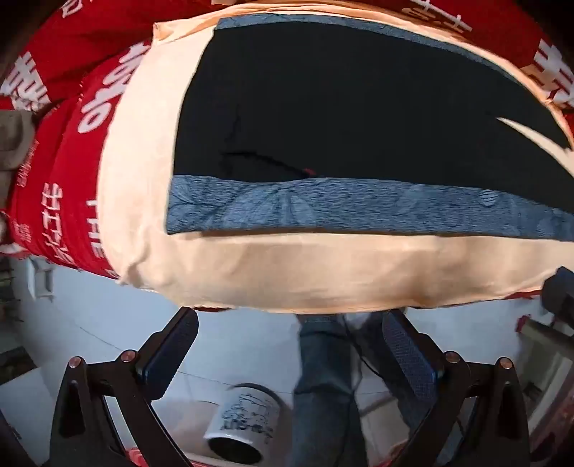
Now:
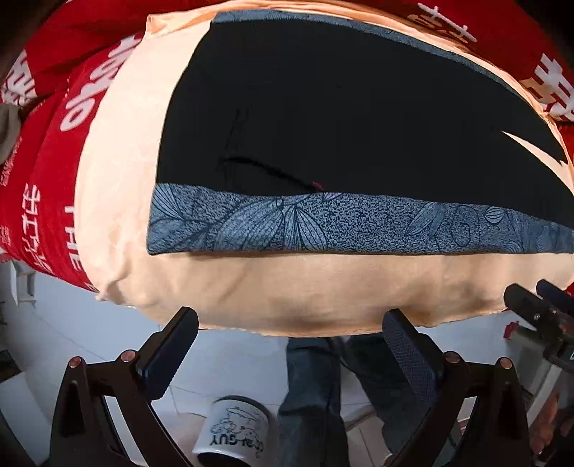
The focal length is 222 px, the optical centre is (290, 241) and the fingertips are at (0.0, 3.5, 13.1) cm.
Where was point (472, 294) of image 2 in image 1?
[470, 277]
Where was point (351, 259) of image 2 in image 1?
[342, 237]
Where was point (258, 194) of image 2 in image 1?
[258, 180]
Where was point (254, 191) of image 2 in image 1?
[254, 178]
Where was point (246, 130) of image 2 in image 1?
[246, 128]
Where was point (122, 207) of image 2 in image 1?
[141, 197]
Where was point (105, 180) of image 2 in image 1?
[125, 175]
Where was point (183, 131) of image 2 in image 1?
[194, 130]
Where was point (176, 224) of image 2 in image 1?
[190, 207]
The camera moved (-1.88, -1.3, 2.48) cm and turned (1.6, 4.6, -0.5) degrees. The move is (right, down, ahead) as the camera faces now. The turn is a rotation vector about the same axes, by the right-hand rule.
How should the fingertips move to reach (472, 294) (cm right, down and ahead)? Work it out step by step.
Same point in image 1: (470, 277)
Lens distortion: too large to triangulate
Estimated depth ≈ 20.2 cm
Right of the camera ≈ 22.8 cm
Down from the camera ≈ 6.6 cm
From the fingertips = (right, down, depth) − fingertips = (22.8, 6.6, 20.2) − (0.0, 3.5, 13.1) = (22.8, 3.1, 7.1) cm
Between the fingers? no
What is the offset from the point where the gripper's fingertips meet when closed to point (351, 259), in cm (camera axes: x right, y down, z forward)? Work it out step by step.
Same point in image 1: (342, 237)
Lens distortion: small
With the camera's turn undone = (342, 237) rotated by (-1.6, -4.6, 0.5) degrees = (324, 244)
Parallax in x = 324 − 351 = -27 px
Pixels from centre = 324 − 290 = 34 px
Depth = (focal length × move right − pixels from centre × move ahead) ÷ parallax = (222 × (-1.88) − 34 × 2.48) ÷ (-27) = (-417.36 − 84.32) ÷ (-27) = -501.68 ÷ (-27) = 18.6 cm
Right of the camera = (x − centre x) × depth ÷ focal length = (351 − 290) × 18.6 ÷ 222 = 5.1 cm
Down from the camera = (y − centre y) × depth ÷ focal length = (259 − 241) × 18.6 ÷ 222 = 1.5 cm
From the fingertips = (right, down, depth) − fingertips = (5.1, 1.5, 18.6) − (0.0, 3.5, 13.1) = (5.1, -2.0, 5.5) cm
Between the fingers? no
